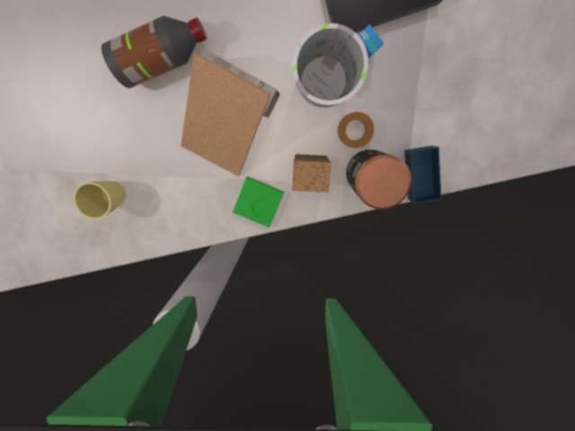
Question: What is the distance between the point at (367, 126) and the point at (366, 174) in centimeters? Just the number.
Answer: 11.1

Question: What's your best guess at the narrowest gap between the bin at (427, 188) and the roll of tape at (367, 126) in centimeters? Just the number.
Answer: 5.9

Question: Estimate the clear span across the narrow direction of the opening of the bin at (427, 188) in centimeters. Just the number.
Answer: 4.0

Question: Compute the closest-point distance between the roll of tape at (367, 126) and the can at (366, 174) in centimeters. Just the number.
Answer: 0.7

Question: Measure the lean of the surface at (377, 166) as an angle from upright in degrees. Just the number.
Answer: 90

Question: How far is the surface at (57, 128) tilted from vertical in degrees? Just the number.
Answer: 90

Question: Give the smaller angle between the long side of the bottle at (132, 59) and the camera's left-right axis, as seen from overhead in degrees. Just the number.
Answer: 21

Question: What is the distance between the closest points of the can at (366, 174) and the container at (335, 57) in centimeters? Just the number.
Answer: 8.0

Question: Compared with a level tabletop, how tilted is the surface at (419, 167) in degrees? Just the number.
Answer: 0

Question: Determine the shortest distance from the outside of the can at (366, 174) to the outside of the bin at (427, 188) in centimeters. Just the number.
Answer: 2.3

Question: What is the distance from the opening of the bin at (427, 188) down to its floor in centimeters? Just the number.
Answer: 2.9

